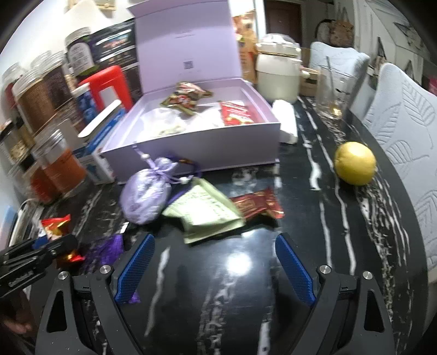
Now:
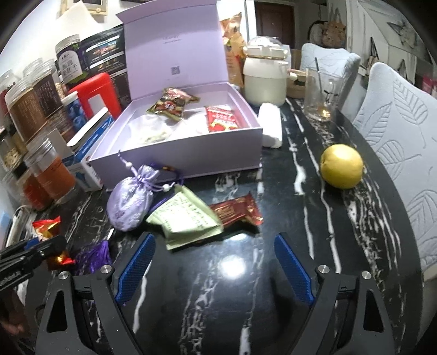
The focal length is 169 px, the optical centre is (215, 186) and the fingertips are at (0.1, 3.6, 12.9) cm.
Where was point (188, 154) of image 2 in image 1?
[205, 147]
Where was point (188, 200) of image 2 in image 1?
[207, 193]
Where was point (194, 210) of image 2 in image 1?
[214, 203]
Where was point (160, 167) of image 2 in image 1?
[177, 160]
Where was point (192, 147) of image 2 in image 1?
[209, 140]
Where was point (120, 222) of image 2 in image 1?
[136, 215]
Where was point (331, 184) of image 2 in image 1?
[346, 180]
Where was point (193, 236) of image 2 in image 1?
[213, 230]
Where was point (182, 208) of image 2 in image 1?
[202, 201]
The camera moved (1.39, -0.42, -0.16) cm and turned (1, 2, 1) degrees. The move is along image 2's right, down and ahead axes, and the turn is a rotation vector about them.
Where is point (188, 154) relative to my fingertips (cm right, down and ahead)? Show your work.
Match in image 1: (205, 147)
Lens distortion: too large to triangulate
Depth by eye ≈ 18.5 cm
Right of the camera = (x − centre x) × depth / focal length = (188 − 215) × 18.5 / 169 = -3.0 cm
Down from the camera = (y − centre y) × depth / focal length = (154 − 186) × 18.5 / 169 = -3.5 cm
Offset = (right, down, depth) − fingertips = (-3.0, -3.5, 18.5) − (0.1, 3.6, 12.9) = (-3.1, -7.1, 5.6) cm
Would the fingertips close on that exact spot? no
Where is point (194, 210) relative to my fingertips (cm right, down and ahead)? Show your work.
Match in image 1: (214, 203)
Lens distortion: too large to triangulate
Depth by eye ≈ 15.5 cm
Right of the camera = (x − centre x) × depth / focal length = (194 − 215) × 15.5 / 169 = -1.9 cm
Down from the camera = (y − centre y) × depth / focal length = (210 − 186) × 15.5 / 169 = 2.2 cm
Offset = (right, down, depth) − fingertips = (-1.9, 2.2, 15.5) − (0.1, 3.6, 12.9) = (-2.0, -1.4, 2.6) cm
Would the fingertips close on that exact spot? no
